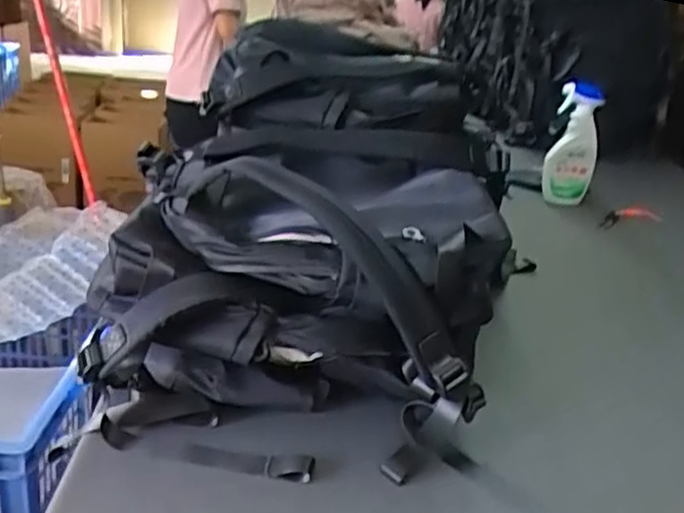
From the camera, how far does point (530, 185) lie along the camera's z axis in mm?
1591

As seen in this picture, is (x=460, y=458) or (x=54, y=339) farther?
(x=54, y=339)

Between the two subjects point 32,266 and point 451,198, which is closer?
point 451,198

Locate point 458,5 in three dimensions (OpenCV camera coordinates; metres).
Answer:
(0.406, -0.878, 2.507)

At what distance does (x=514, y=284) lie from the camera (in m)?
1.124

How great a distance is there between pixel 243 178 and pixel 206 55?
5.002 feet

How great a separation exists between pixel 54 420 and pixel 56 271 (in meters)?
0.791

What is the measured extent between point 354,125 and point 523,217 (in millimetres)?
680

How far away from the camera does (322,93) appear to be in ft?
3.032

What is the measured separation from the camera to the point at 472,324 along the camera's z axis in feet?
2.440

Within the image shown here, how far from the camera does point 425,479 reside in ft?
2.278

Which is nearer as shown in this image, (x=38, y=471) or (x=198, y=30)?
(x=38, y=471)

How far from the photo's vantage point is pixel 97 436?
728mm

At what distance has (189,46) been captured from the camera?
79.63 inches

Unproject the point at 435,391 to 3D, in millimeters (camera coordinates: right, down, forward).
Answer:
(88, 126, 668)

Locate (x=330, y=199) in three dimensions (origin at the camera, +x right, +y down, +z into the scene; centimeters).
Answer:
(-1.1, -5.5, 69.0)

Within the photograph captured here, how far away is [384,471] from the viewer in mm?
697

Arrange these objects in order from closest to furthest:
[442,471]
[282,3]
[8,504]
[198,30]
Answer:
[442,471]
[8,504]
[198,30]
[282,3]

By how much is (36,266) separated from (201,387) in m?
1.544

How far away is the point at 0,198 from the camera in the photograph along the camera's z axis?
2.602m

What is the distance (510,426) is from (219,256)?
0.375 metres

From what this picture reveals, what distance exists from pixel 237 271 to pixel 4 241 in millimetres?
1755

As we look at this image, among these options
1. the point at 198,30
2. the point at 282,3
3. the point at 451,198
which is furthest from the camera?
the point at 282,3
